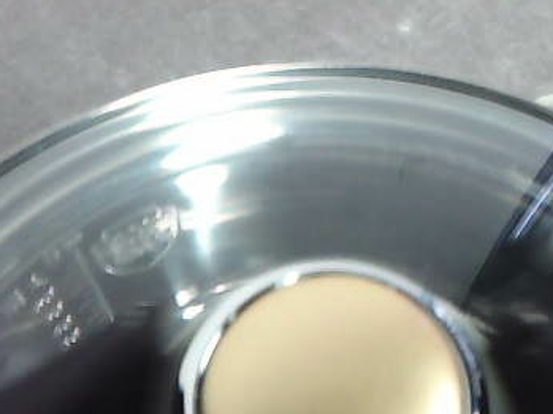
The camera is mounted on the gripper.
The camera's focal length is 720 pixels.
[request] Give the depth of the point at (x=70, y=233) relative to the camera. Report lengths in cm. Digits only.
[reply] 20.5
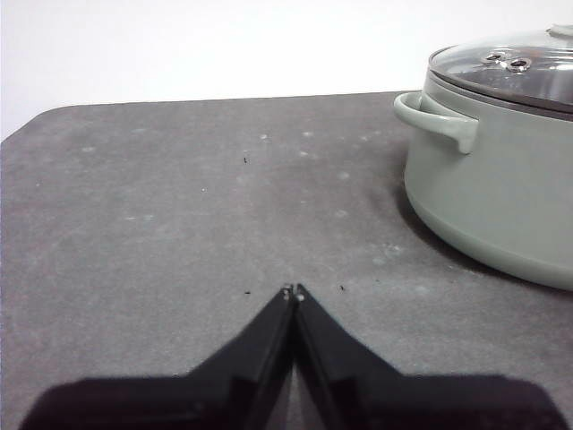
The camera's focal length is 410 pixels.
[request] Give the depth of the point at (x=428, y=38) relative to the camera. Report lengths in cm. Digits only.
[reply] 75.9
